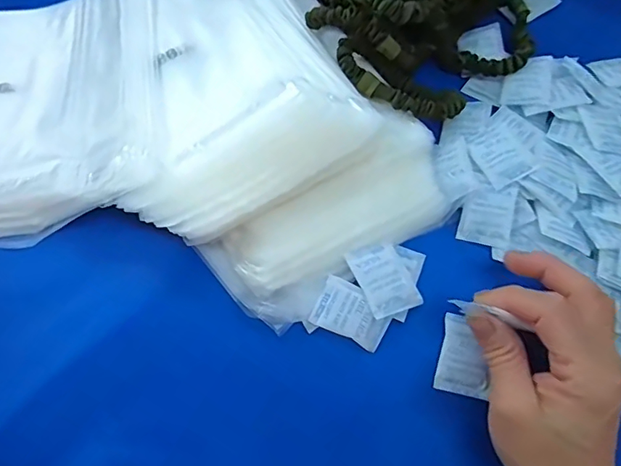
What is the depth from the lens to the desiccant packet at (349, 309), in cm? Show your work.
Edges: (318, 297), (386, 331)
Real size across the line of sight ≈ 4.7 cm
Size in the image = √((386 - 318)² + (331 - 297)²) = 76 px
Focal length ≈ 490 px
Depth = focal length × real size / size in the image = 490 × 4.7 / 76 = 30.3 cm
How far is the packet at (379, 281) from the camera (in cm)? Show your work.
Edges: (366, 247), (400, 313)
Real size across the line of sight ≈ 4.6 cm
Size in the image = √((400 - 366)² + (313 - 247)²) = 74 px
Depth = focal length × real size / size in the image = 490 × 4.6 / 74 = 30.5 cm
